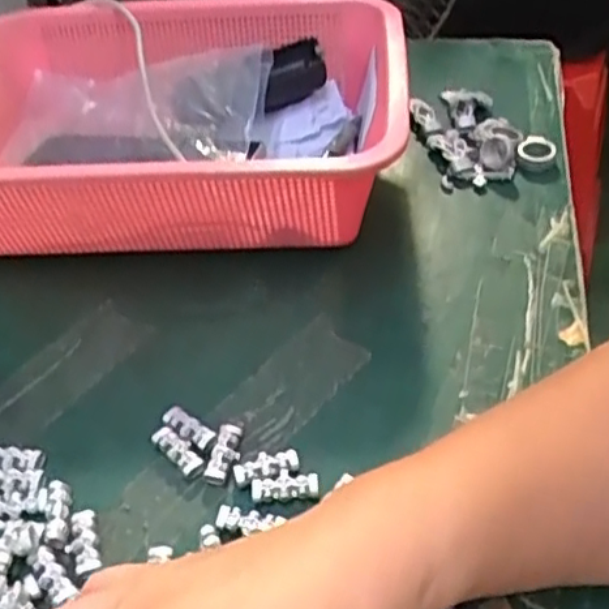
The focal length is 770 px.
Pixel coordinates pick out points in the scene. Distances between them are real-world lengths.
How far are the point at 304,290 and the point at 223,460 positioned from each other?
5.00 inches

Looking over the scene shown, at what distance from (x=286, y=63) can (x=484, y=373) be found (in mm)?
288

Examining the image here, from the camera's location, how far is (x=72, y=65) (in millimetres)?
573

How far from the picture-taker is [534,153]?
0.516 m

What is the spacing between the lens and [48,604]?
0.315 meters

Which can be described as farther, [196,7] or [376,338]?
[196,7]

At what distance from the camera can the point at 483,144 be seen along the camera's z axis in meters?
0.518

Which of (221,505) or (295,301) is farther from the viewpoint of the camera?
(295,301)

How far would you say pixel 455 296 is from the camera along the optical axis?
1.419ft

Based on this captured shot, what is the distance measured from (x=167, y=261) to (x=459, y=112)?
0.235 metres

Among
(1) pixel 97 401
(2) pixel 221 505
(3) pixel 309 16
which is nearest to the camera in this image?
(2) pixel 221 505

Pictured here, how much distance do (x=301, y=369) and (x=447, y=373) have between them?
7.6cm

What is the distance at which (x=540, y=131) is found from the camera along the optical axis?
53.9cm

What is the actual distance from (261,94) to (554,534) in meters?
0.339

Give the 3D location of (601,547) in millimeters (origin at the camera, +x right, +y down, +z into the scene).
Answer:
(108, 88, 273)

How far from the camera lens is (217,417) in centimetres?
38.5

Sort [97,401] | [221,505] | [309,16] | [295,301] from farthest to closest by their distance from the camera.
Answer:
[309,16]
[295,301]
[97,401]
[221,505]

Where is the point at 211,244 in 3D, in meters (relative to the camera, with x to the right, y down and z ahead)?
(-0.055, -0.036, 0.465)

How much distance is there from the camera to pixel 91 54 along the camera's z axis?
0.568m

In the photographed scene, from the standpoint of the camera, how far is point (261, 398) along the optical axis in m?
0.392

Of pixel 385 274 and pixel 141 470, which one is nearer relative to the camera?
pixel 141 470

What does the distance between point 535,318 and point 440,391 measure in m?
0.073

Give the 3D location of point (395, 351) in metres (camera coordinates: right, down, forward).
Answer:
(0.049, 0.025, 0.412)
